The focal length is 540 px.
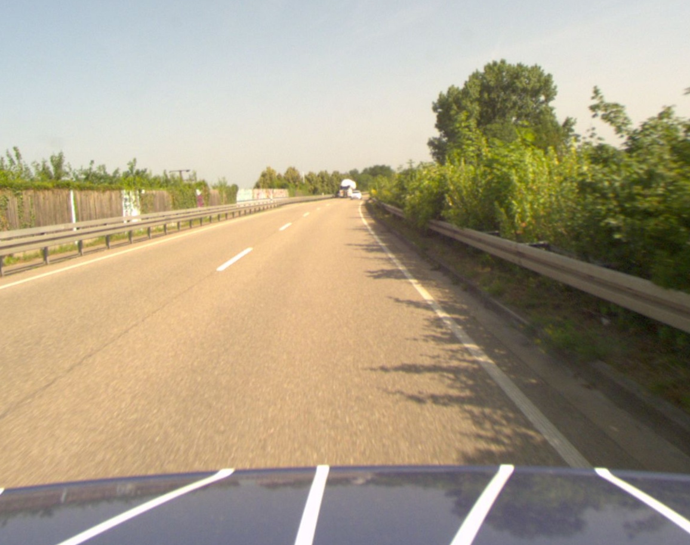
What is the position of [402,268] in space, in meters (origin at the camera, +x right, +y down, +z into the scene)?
(1.16, -0.13, 11.51)

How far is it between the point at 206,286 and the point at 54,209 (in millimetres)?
12874

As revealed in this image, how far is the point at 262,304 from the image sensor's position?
823 centimetres

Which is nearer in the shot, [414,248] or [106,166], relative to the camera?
[414,248]

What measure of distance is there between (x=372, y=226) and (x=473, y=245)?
14.1 meters

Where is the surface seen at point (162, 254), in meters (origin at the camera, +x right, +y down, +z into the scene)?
(-5.23, -0.55, 15.40)

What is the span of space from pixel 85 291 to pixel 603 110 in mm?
8742

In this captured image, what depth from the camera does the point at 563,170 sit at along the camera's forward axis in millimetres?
7566

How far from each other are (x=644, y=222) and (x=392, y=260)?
8.28m

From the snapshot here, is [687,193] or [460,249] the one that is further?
[460,249]

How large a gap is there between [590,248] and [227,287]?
6.21 meters

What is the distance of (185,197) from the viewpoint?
34950 mm

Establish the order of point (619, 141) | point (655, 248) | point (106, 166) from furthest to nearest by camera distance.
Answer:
point (106, 166) > point (619, 141) > point (655, 248)

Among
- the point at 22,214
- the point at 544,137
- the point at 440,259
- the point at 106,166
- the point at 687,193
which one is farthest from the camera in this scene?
the point at 544,137

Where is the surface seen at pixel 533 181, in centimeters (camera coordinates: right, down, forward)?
(272, -134, 790)

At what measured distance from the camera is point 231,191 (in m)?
47.4

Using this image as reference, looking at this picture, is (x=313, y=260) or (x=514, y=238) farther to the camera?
(x=313, y=260)

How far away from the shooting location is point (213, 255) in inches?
576

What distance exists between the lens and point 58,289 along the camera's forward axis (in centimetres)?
1007

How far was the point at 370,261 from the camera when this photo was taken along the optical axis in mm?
12702

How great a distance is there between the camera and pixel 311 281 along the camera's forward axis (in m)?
10.0

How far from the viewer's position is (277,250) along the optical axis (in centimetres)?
1528

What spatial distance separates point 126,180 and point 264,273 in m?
20.4
